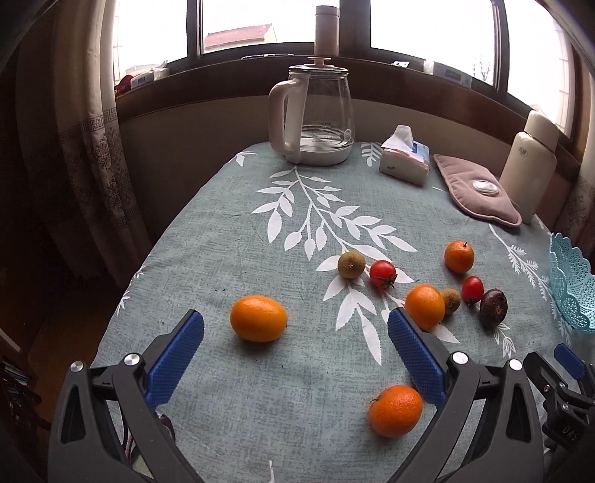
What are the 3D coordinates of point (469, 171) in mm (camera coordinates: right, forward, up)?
(355, 348, 151)

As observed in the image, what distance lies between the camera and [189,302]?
0.190 metres

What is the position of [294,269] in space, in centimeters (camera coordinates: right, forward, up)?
(-0.1, 22.7, -2.5)

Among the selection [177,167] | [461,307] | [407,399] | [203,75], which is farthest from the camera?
[177,167]

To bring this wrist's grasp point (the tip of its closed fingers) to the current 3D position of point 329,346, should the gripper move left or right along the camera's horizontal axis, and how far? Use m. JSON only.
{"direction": "right", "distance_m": 0.028}

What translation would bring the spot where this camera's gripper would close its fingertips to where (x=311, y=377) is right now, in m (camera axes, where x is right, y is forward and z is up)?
(0.012, 0.019, -0.064)

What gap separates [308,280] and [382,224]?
0.430 feet

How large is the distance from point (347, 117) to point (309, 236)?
0.270 metres

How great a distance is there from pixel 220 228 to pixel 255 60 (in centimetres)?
50.0

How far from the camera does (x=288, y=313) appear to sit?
19.3cm

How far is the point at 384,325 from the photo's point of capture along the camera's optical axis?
182 millimetres

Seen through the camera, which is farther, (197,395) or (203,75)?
(203,75)

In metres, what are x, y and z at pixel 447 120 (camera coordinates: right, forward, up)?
(0.418, 0.455, 0.341)

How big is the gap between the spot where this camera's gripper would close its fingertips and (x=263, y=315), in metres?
0.040

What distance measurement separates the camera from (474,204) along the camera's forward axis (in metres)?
0.297

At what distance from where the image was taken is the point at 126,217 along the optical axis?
69.9 cm

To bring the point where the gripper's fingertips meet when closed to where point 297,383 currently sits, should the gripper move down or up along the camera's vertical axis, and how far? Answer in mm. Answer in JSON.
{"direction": "down", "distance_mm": 67}

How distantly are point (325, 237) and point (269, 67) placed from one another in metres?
0.505

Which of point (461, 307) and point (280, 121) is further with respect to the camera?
point (280, 121)

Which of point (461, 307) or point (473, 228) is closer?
point (461, 307)

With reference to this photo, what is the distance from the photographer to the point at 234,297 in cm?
20.0

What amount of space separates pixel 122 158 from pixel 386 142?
2.750 ft

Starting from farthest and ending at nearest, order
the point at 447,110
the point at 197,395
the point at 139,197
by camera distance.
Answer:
the point at 139,197 > the point at 447,110 > the point at 197,395

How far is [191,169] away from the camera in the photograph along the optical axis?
2.225ft

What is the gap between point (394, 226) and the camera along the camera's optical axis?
10.84 inches

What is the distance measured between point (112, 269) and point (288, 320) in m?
1.075

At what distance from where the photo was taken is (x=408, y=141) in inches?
15.20
